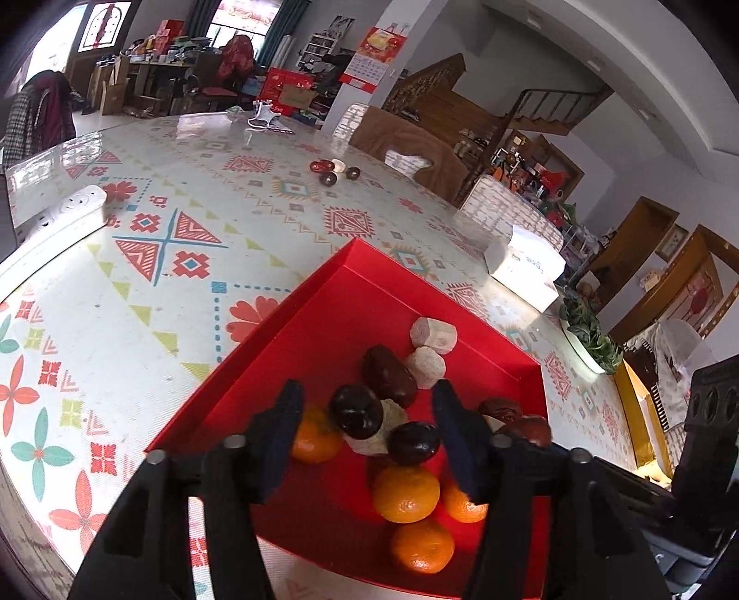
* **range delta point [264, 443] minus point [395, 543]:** -0.031 meters
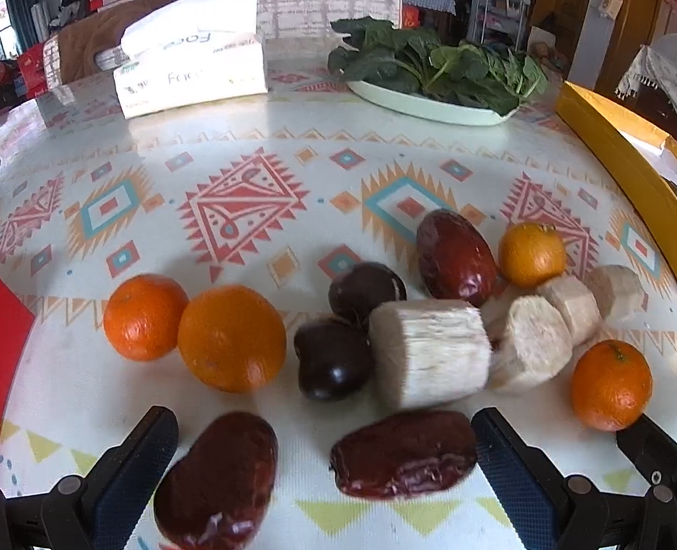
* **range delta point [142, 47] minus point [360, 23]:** -0.057 meters
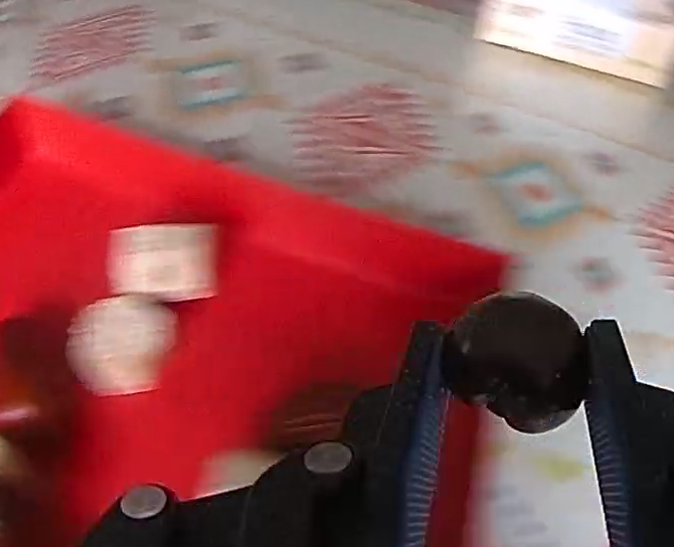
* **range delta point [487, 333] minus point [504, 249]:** -0.157 meters
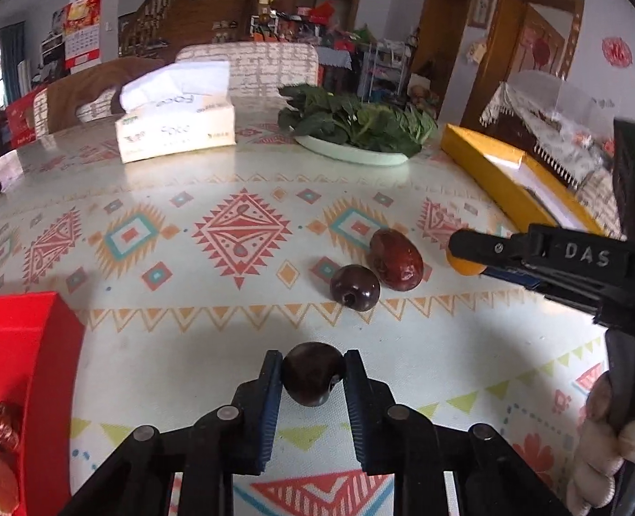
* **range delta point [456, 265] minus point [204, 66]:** -0.085 meters
